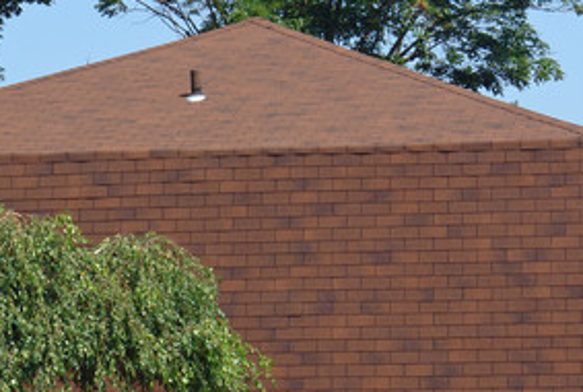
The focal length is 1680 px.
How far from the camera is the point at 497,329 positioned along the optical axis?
23.2 meters

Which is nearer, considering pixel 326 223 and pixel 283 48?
pixel 326 223

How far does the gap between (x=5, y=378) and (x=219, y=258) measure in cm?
578

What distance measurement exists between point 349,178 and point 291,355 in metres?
2.75

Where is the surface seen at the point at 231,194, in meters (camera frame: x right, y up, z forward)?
(-0.86, 0.02, 24.11)

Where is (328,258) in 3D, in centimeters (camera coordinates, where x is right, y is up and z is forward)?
(52, -89, 2374)

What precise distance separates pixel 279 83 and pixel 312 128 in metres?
2.37

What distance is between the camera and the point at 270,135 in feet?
82.9

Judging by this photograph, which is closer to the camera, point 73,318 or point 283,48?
point 73,318

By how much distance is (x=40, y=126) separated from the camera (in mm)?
26186

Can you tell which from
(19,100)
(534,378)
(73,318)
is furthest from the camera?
(19,100)

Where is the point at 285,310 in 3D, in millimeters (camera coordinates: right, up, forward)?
(-87, -1605, 23499)

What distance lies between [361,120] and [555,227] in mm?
3641

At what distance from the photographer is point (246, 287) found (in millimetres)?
23655

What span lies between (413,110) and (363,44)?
2135 cm

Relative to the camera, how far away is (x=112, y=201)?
24195 millimetres

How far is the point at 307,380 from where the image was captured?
23.1 meters

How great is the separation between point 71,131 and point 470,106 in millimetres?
6184

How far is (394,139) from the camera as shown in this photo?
24.7m

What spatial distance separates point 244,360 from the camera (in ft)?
70.3

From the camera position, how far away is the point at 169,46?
1166 inches

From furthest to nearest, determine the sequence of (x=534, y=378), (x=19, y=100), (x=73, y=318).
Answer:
(x=19, y=100) → (x=534, y=378) → (x=73, y=318)

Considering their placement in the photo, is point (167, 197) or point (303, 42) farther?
point (303, 42)
